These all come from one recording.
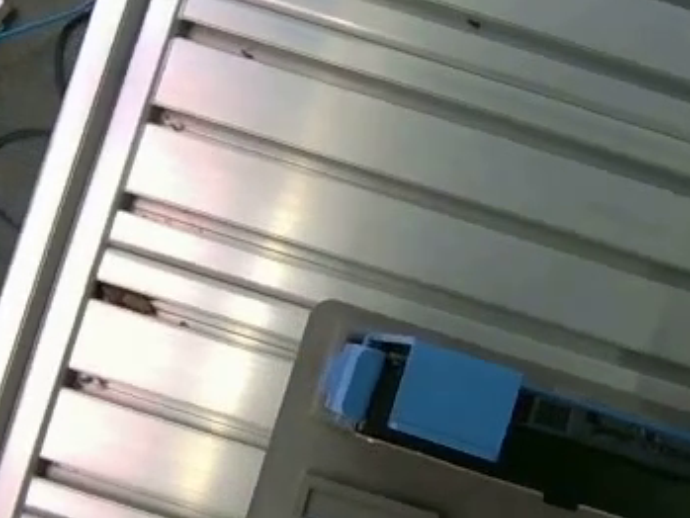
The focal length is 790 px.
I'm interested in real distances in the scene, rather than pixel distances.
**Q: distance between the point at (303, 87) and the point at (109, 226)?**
approx. 10.4 cm

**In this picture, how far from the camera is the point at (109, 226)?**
approx. 34.5 cm

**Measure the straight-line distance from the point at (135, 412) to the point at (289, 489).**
approx. 7.4 cm

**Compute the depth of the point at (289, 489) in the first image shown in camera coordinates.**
approx. 31.9 cm

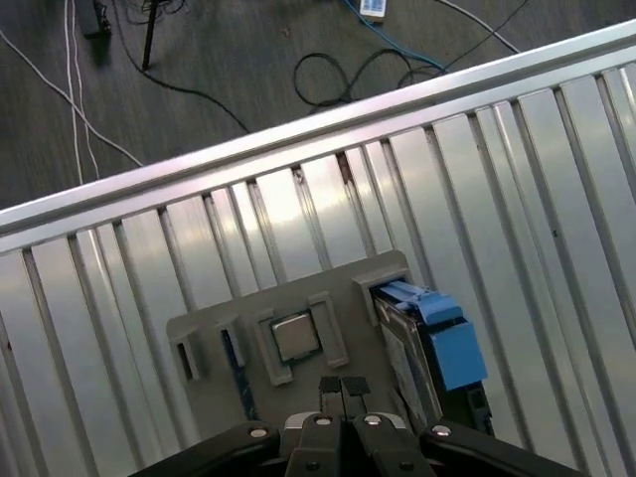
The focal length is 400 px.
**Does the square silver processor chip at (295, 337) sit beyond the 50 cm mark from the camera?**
no

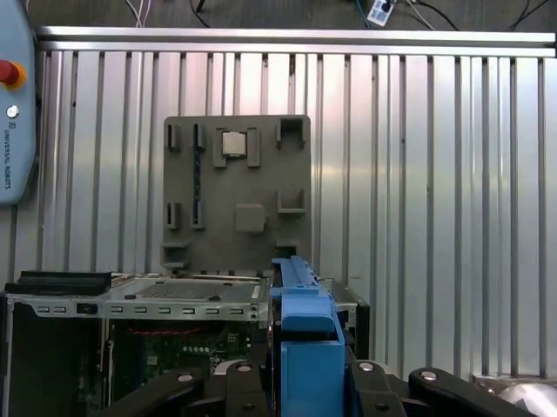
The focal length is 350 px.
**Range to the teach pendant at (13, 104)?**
approx. 46.4 cm

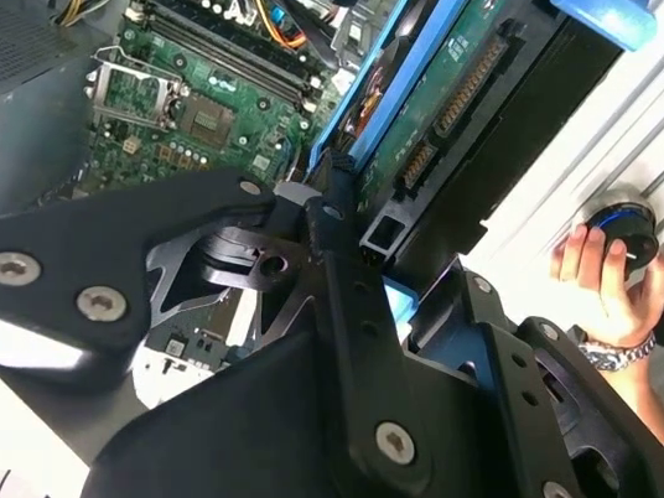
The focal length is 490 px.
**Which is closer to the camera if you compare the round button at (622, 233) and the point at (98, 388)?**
the point at (98, 388)

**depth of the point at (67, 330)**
approx. 6.3 cm

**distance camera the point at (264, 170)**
approx. 45.1 cm

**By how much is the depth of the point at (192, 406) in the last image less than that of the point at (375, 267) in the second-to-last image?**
42.1 cm

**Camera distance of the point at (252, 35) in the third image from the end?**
approx. 119.4 cm

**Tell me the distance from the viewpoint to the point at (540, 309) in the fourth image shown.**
approx. 54.5 cm

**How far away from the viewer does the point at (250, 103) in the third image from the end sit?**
approx. 119.1 cm

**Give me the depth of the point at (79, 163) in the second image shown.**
approx. 118.3 cm

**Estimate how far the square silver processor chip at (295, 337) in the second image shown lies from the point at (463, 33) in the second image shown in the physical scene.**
approx. 124.2 cm

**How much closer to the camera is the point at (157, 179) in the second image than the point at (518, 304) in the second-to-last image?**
14.6 cm

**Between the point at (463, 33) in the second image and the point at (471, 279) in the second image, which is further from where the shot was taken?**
the point at (463, 33) in the second image

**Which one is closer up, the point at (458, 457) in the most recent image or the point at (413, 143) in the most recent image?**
the point at (458, 457) in the most recent image

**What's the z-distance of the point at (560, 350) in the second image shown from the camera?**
approx. 33.7 cm

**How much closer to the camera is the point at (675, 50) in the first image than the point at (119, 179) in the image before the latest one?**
14.4 cm

